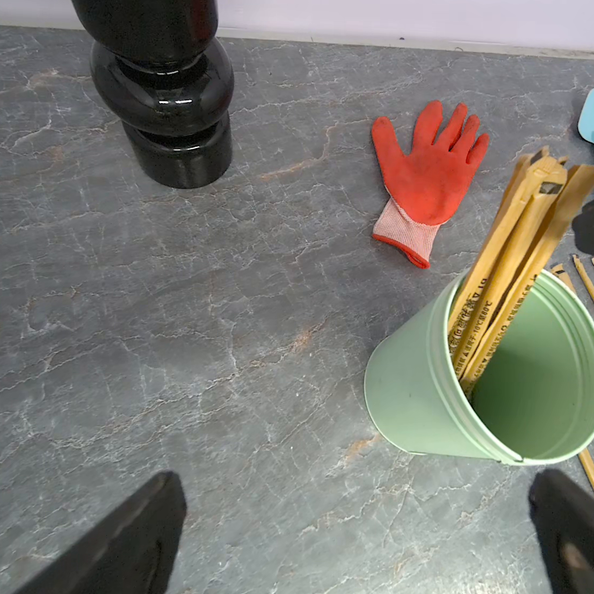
(1) If the orange-red glove is dragged toward the mint-green cup, which side of the orange-red glove trails, right or left?
Solution: Left.
(2) Reading the objects left to right like words in a sentence, does the orange-red glove come before or after the mint-green cup?
Solution: Before.
(3) If you rotated this photo by 180 degrees, would the orange-red glove be the higher of the two, compared with the mint-green cup?
Solution: No.
